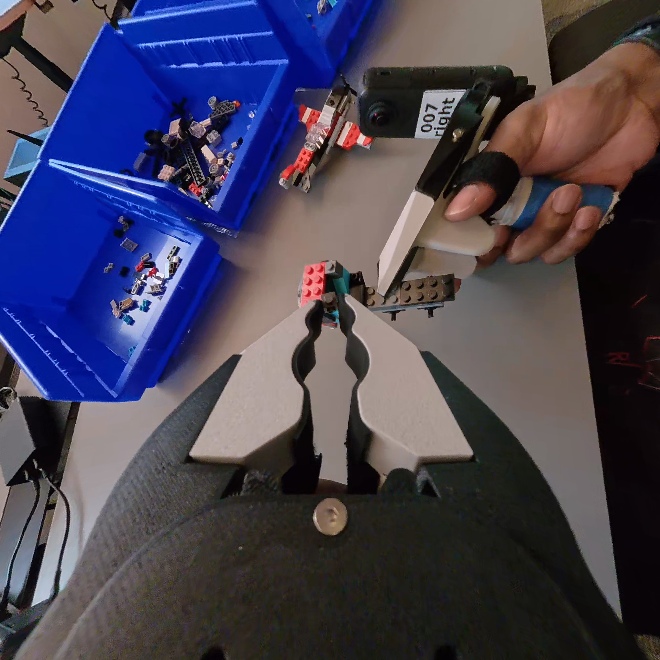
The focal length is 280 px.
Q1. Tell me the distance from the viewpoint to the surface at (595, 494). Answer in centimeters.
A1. approximately 18.9 centimeters

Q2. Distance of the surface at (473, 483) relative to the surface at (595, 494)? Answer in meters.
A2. approximately 0.214 meters

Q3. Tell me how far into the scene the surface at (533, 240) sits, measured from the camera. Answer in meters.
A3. approximately 0.187 meters

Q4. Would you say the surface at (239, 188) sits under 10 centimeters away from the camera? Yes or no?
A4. no

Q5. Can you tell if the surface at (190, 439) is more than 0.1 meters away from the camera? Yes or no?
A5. no

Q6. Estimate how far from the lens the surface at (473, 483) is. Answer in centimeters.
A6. approximately 5.9 centimeters

